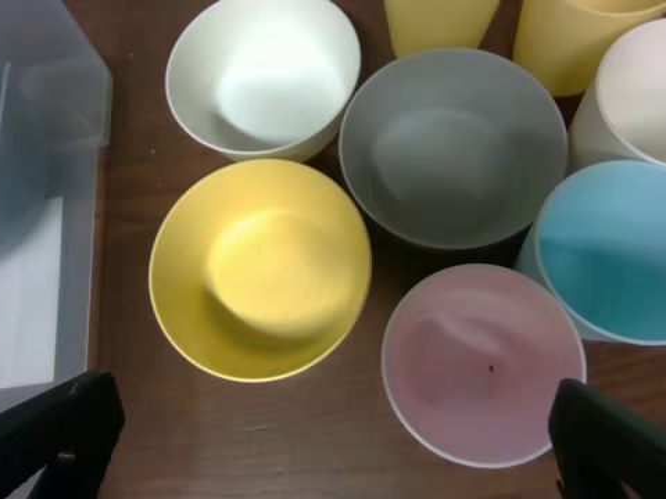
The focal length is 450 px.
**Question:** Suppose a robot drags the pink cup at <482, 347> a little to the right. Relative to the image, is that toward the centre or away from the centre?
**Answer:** Away from the centre.

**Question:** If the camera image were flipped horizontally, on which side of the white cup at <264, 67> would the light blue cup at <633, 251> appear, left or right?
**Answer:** Left.

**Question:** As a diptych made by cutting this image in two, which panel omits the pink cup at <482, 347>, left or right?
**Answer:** Left.

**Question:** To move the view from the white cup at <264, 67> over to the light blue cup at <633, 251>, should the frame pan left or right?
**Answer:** Right.

